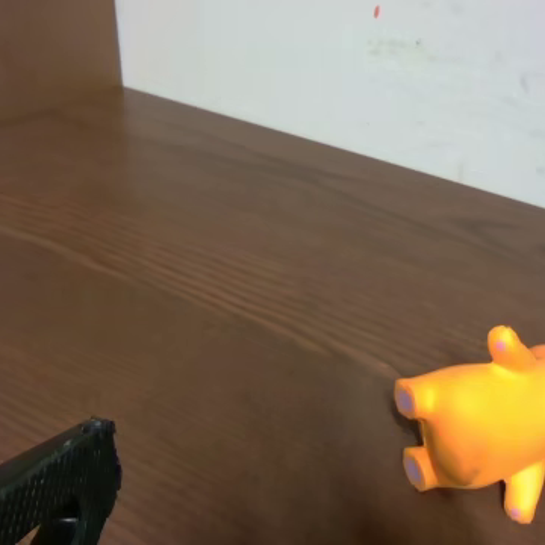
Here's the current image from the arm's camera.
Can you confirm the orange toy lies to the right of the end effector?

Yes

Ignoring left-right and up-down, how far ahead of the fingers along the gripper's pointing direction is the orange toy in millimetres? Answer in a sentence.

To be level with the orange toy, the gripper must still advance 120 mm.

